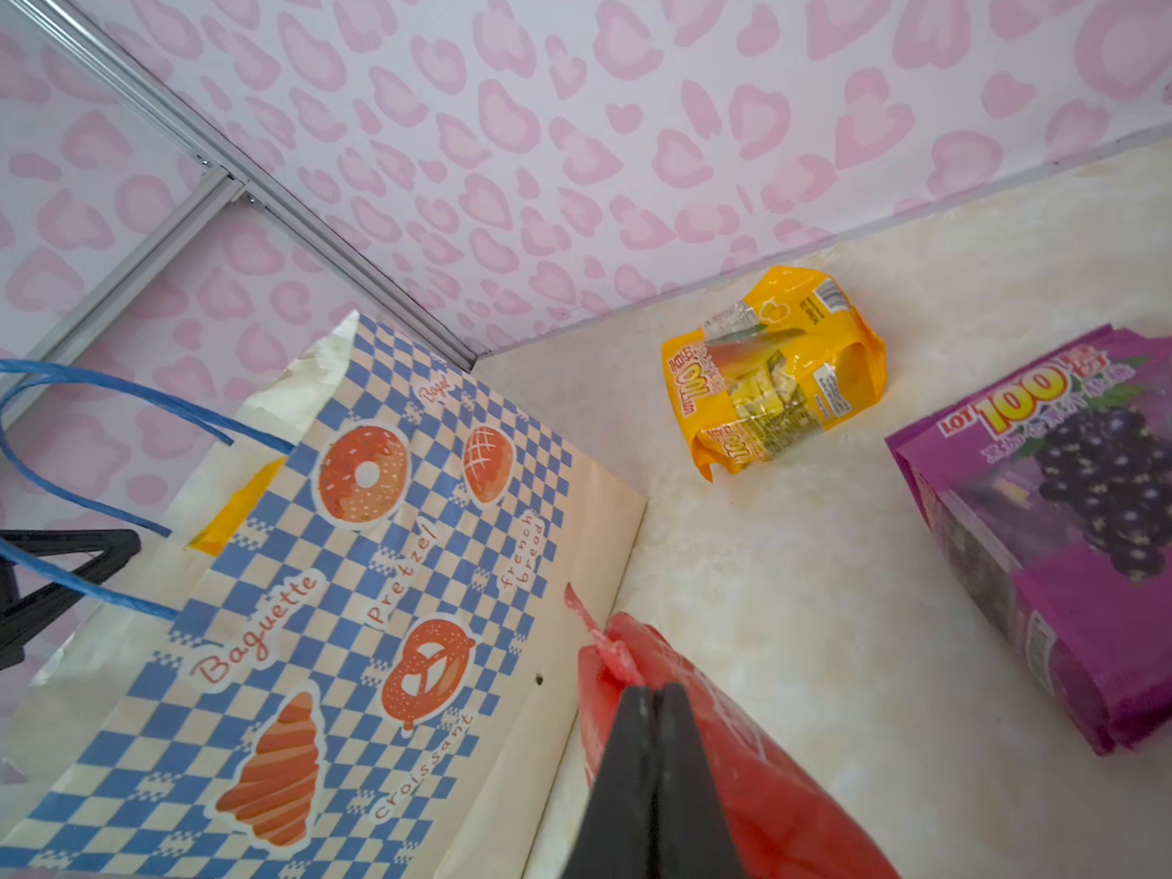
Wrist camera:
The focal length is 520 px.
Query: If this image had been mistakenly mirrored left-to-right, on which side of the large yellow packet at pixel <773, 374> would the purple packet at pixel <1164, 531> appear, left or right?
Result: Left.
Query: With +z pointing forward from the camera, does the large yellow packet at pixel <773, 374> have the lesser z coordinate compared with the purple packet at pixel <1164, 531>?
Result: No.
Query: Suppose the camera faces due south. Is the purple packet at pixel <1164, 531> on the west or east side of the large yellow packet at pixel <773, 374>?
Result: West.
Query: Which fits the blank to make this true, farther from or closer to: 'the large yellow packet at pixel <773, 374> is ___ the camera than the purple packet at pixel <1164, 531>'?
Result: Farther from.
